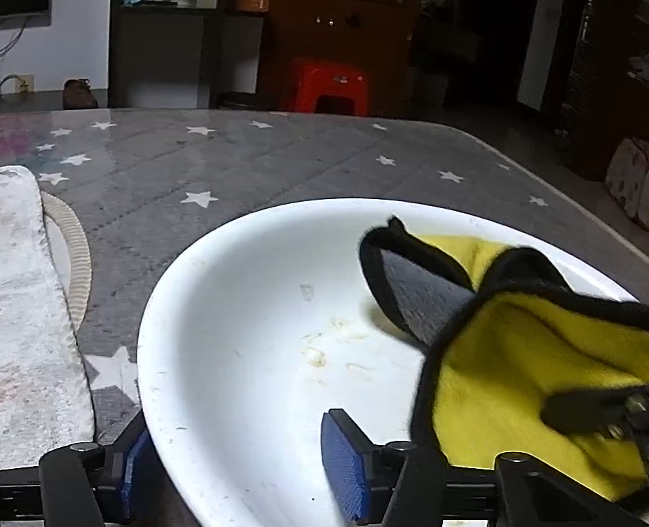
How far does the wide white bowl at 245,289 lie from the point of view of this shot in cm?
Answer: Approx. 20.2 cm
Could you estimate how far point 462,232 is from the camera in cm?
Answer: Approx. 25.7 cm
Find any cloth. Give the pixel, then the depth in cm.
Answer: 547,372, 17.2 cm
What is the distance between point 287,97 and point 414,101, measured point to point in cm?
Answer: Approx. 212.9 cm
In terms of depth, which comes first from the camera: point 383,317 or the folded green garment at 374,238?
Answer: Not visible
